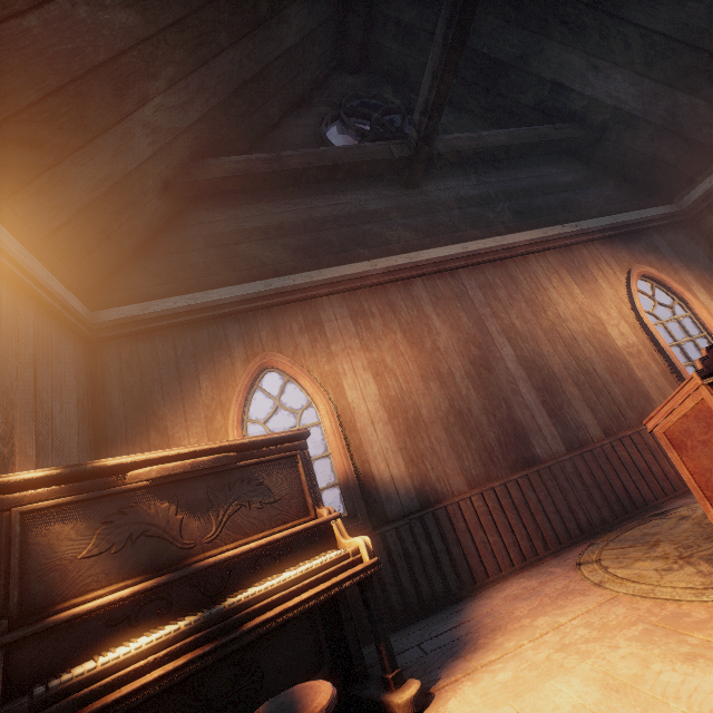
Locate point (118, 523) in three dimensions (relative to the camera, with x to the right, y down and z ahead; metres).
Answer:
(-1.37, 0.96, 2.05)

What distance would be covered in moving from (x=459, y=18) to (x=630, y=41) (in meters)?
3.47

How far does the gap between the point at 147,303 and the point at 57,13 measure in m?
2.59

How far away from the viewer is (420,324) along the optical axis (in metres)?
4.86

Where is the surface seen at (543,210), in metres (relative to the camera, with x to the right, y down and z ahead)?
(3.26, -2.56, 6.22)

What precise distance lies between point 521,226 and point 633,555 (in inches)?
192

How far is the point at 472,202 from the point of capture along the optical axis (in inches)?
239

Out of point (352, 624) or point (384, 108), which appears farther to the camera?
point (384, 108)

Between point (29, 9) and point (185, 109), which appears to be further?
point (185, 109)

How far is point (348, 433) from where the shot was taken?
13.5ft

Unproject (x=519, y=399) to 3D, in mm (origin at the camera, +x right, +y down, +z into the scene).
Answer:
(2098, 551, 4582)

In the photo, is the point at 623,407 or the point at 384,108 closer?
the point at 623,407

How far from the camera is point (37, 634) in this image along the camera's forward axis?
1576 mm

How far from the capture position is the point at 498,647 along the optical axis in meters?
2.38

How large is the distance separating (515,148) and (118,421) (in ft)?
23.3

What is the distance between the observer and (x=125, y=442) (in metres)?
3.77

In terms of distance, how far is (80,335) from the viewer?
3965 millimetres

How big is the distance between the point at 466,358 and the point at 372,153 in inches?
134

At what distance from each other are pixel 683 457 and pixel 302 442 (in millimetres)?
2992

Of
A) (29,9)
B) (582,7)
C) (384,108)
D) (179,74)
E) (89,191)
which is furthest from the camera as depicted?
(384,108)

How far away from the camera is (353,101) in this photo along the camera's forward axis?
6.95m

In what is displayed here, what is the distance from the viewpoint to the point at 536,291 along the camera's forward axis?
538 cm

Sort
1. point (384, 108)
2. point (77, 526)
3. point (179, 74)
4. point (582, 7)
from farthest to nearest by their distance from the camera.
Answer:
point (384, 108) → point (582, 7) → point (179, 74) → point (77, 526)
